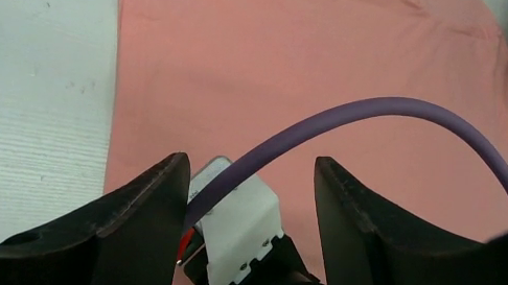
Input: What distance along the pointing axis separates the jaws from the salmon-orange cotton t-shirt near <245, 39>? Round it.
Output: Approx. 27 cm
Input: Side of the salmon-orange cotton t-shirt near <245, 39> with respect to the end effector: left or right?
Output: Left
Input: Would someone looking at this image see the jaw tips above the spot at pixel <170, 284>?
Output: Yes
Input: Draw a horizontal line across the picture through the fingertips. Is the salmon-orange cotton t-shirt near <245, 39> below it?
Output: No
